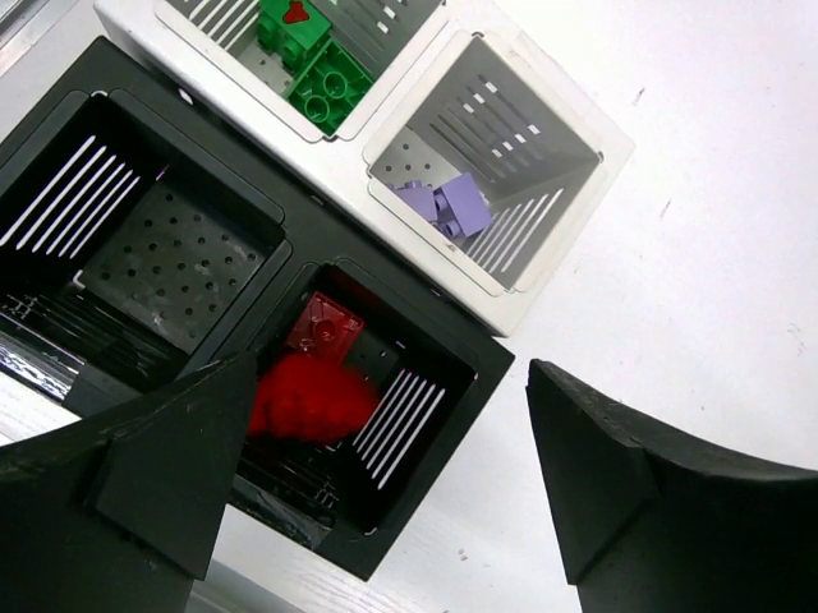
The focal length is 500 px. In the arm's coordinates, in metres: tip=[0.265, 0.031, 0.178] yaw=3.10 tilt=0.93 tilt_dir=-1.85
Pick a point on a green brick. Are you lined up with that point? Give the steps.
Green brick: at (325, 92)
Where the gripper would land if lowered straight down: (328, 345)
Gap right in the picture ≈ -0.005 m
Gap up in the picture ≈ 0.128 m
Picture right, in the arm's axes = (cos(yaw), sin(yaw)) = (cos(3.10), sin(3.10)) = (-0.999, 0.042)
Picture up, in the arm's axes = (-sin(yaw), cos(yaw)) = (-0.042, -0.999)
Move = gap right × picture right + gap up × picture up = -0.005 × (-0.999, 0.042) + 0.128 × (-0.042, -0.999) = (0.000, -0.128) m
New position = tip + move = (0.265, 0.031) + (0.000, -0.128) = (0.265, -0.097) m
Length of the move = √(0.000² + (-0.128)²) = 0.128 m
Lined up (within 0.02 m)? 0.128 ≥ 0.02, so no
